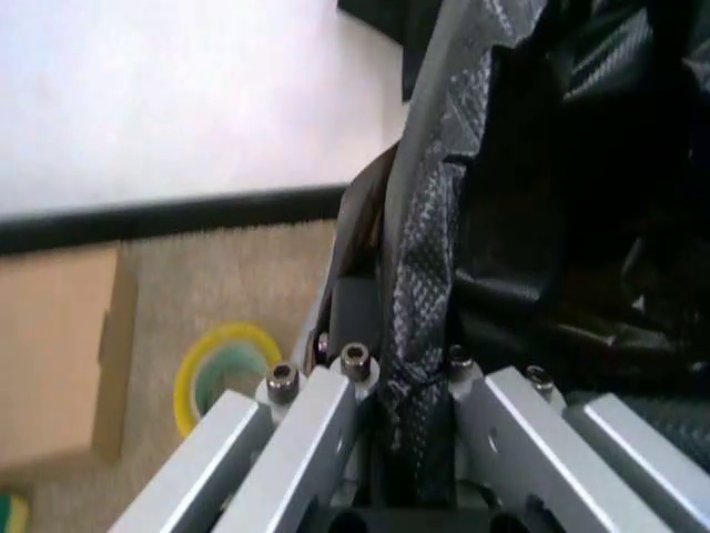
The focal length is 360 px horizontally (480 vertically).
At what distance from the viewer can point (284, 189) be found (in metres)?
0.544

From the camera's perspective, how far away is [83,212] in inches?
19.18

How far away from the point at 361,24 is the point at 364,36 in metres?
0.011

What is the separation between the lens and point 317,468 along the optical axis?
0.237 feet

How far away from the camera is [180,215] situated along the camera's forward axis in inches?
20.52

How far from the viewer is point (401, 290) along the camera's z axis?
0.091 m

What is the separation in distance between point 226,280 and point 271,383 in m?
0.449

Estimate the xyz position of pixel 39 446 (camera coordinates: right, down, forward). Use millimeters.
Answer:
(-298, 127, 344)

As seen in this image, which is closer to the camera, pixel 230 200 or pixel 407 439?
pixel 407 439

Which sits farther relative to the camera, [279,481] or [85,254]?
[85,254]

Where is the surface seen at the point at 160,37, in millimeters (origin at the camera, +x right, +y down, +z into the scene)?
(-201, -184, 379)

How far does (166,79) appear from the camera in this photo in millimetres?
406

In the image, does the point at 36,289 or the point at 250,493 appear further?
the point at 36,289

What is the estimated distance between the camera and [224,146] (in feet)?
1.557

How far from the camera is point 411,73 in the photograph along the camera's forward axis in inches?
14.35

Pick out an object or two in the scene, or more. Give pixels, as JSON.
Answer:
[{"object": "film", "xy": [577, 222]}]

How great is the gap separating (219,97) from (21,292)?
0.280m

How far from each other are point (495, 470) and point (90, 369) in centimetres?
43.7
